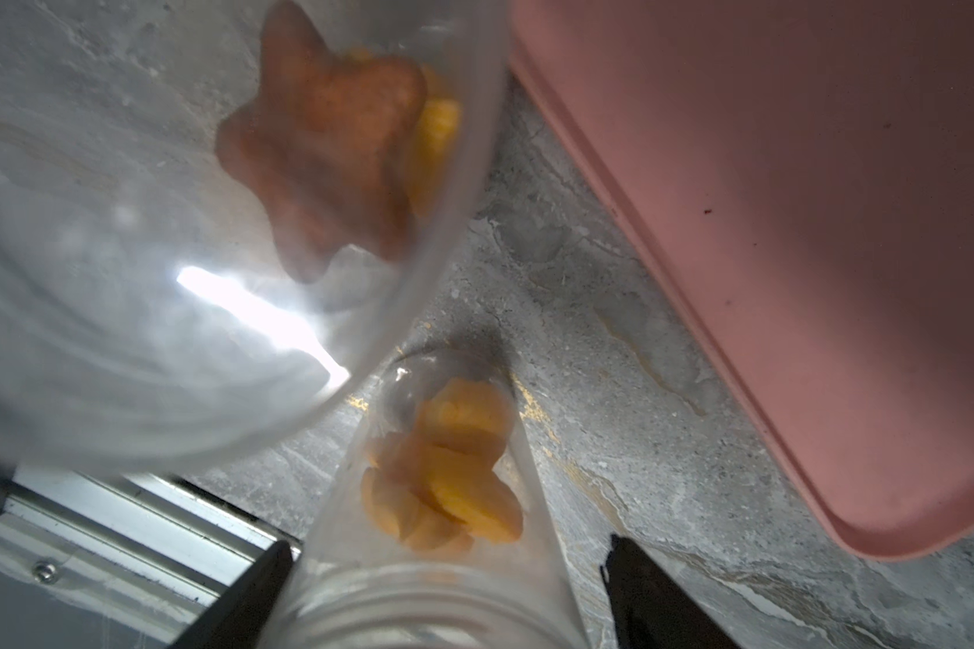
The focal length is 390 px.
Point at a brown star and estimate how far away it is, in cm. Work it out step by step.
Location: (324, 152)
Opposite edges: (282, 263), (370, 59)
Size in pixels = √((370 − 282)² + (263 − 59)²) = 222 px
Physical size ≈ 4.3 cm
Distance = focal length × physical size ÷ size in pixels = 390 × 4.3 ÷ 222 = 7.6 cm
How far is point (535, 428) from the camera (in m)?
0.17
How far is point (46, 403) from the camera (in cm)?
17.4
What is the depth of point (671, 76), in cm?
13.0
